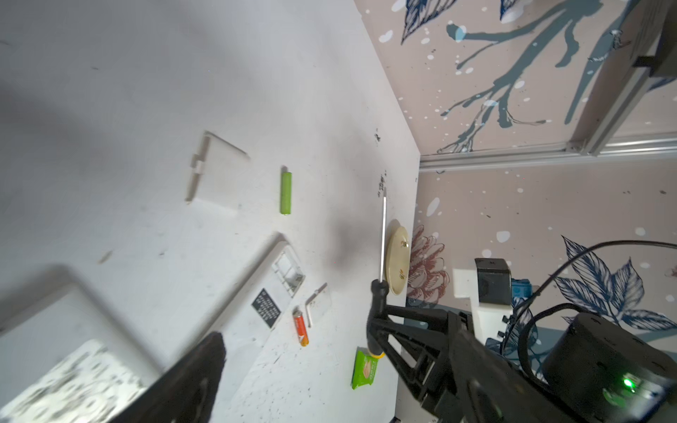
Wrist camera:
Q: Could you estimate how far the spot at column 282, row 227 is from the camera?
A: about 10.4 inches
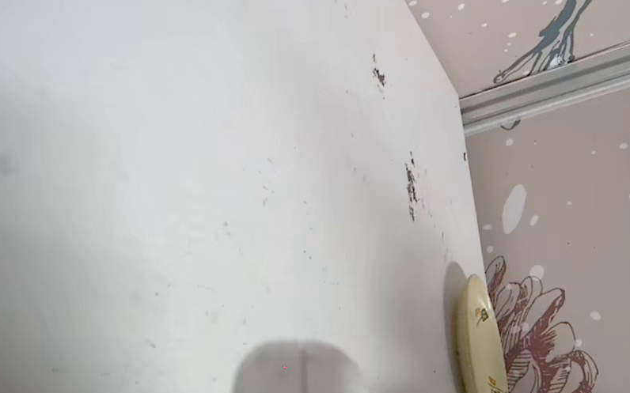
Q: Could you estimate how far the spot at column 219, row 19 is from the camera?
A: about 9.4 inches
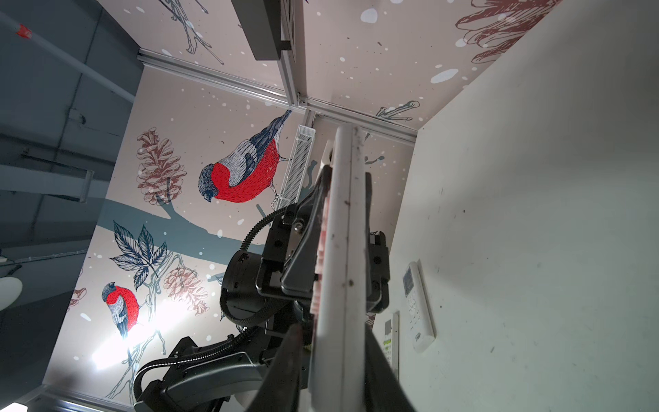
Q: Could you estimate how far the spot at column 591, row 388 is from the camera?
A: about 6.9 inches
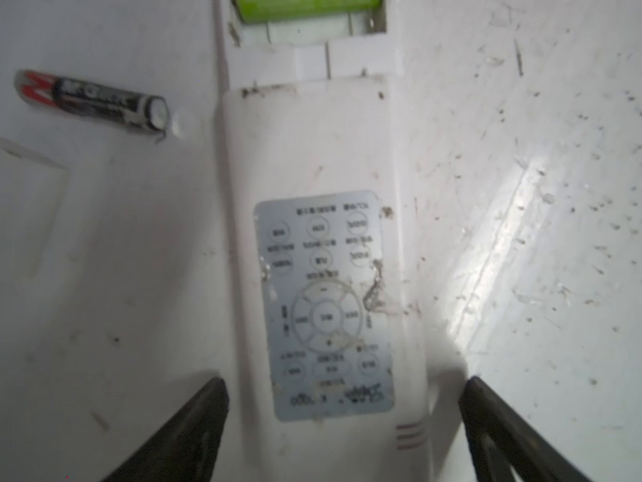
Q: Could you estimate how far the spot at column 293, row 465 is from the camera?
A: about 3.3 inches
